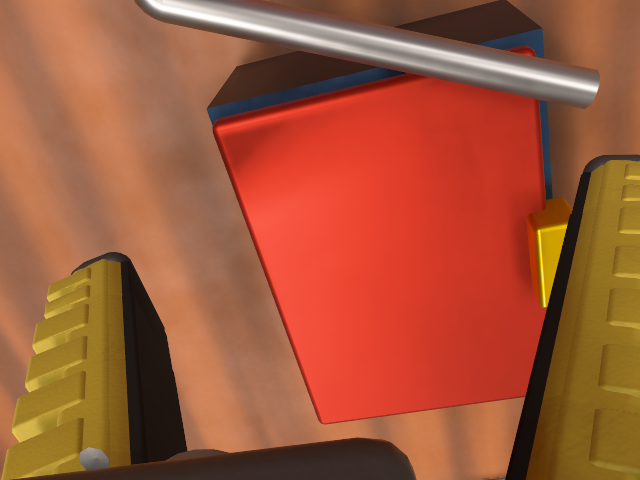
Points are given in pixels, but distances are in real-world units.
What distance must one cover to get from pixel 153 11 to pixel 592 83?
10.8 centimetres

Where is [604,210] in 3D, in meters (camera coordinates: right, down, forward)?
(0.052, -0.005, 0.106)

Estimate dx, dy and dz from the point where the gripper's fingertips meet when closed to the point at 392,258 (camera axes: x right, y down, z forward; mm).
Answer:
(17, 2, 51)

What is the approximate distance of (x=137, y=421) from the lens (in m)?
0.092

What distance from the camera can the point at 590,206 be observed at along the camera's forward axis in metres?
0.110

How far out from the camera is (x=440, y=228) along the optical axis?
0.186m

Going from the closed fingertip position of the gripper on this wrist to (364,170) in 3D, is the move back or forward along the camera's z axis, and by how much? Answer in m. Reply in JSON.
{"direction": "forward", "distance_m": 0.035}

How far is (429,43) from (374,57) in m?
0.014

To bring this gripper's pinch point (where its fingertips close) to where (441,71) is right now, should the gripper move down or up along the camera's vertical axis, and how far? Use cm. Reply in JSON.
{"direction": "up", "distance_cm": 4.6}

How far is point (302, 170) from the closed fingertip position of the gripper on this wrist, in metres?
0.046

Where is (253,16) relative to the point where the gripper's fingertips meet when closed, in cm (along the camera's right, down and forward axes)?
(-2.3, -5.7, -0.5)

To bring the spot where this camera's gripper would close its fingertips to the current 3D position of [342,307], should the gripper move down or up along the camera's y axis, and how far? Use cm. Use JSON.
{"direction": "down", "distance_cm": 2.0}

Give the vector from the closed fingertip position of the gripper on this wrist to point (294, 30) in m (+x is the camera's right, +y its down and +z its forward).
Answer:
(-0.014, -0.054, -0.004)

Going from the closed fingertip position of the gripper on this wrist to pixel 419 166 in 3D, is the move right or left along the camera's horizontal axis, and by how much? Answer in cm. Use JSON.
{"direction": "right", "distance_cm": 2.3}

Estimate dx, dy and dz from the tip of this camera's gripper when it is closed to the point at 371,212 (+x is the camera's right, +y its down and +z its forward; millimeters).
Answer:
(9, -13, 42)

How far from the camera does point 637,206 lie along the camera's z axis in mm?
104

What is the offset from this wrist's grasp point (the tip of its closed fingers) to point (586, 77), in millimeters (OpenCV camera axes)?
(58, -44, -1)

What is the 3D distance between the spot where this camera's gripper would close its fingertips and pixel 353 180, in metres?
0.043

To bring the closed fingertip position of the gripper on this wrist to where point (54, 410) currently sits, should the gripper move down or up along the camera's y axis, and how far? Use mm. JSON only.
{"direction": "down", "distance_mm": 24}
